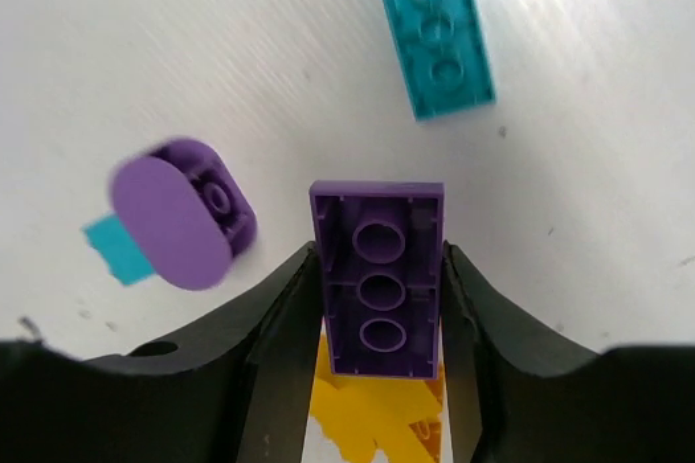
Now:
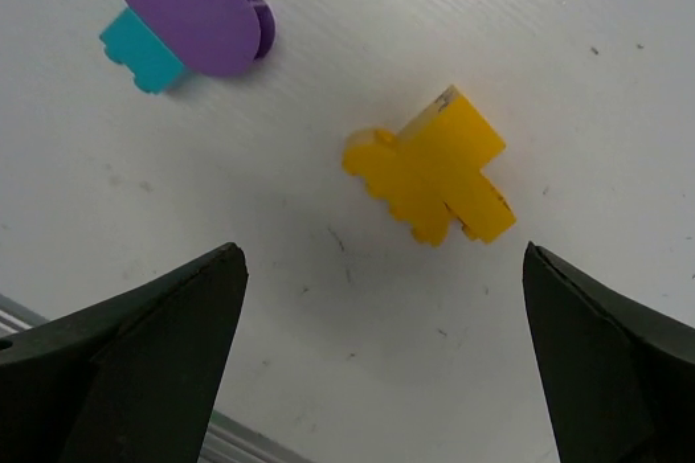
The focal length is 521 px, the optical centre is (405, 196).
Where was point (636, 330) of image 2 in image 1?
on the gripper
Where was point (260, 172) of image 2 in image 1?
hidden
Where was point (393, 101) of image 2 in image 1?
hidden
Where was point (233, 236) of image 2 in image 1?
hidden
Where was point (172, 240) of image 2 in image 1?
hidden
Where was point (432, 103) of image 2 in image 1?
hidden
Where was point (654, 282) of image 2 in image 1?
out of view
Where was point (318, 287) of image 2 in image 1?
hidden
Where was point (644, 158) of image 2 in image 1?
hidden
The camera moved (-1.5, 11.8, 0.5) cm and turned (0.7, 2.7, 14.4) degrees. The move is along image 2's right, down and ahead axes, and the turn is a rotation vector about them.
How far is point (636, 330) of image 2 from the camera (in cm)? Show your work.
Match in image 1: it moves with the camera, so can't triangulate
Depth: about 8.6 cm
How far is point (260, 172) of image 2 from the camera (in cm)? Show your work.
Match in image 1: hidden, so can't triangulate
Depth: about 26.7 cm
